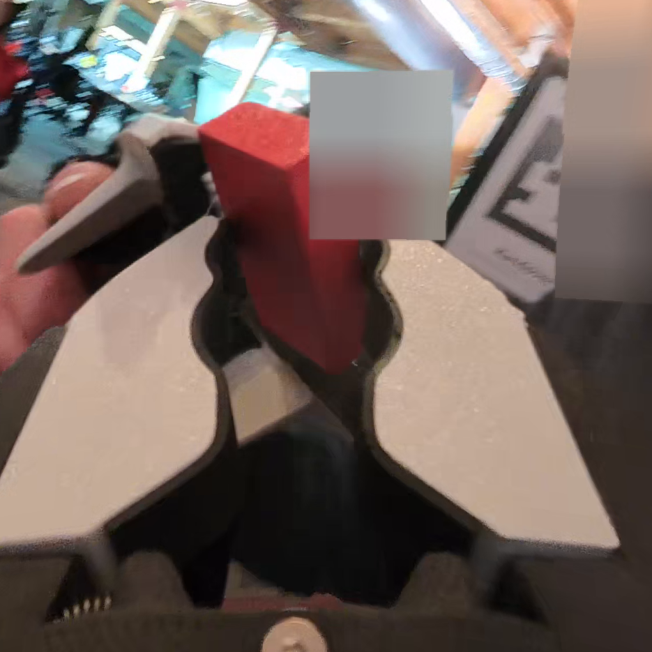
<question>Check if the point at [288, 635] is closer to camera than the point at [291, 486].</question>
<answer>yep</answer>
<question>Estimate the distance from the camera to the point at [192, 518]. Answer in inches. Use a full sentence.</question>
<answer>By my estimate, the point at [192, 518] is 2.8 inches from the camera.</answer>
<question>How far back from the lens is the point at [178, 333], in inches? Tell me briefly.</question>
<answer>The point at [178, 333] is at a depth of 3.5 inches.</answer>
